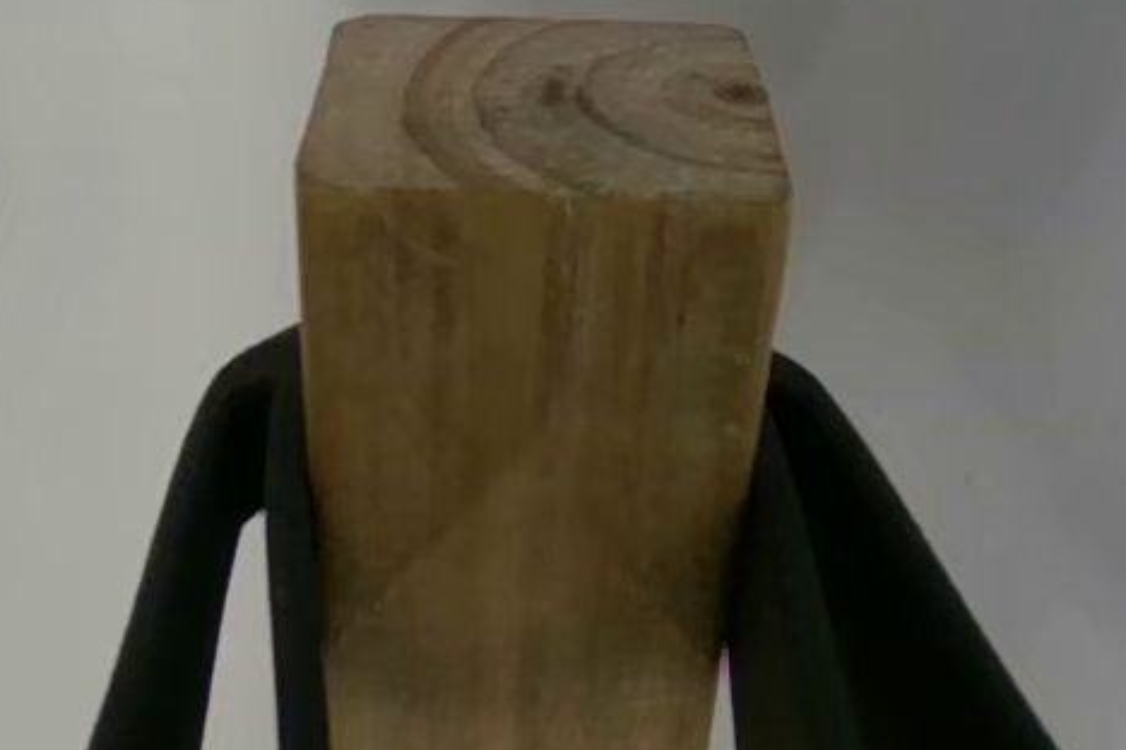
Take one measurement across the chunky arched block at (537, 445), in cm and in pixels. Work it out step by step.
Actual size: about 2.9 cm
Opposite edges: (307, 437), (754, 454)
Size in the image = sqrt((754 - 307)^2 + (454 - 437)^2) = 447 px
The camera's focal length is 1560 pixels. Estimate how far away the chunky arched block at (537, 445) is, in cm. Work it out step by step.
Depth = focal length * actual size / size in the image = 1560 * 2.9 / 447 = 10.1 cm
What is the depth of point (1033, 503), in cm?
18.4
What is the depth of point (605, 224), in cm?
9.2
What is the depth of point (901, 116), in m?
0.159
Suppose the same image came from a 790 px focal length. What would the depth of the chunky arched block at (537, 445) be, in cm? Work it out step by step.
Depth = focal length * actual size / size in the image = 790 * 2.9 / 447 = 5.1 cm
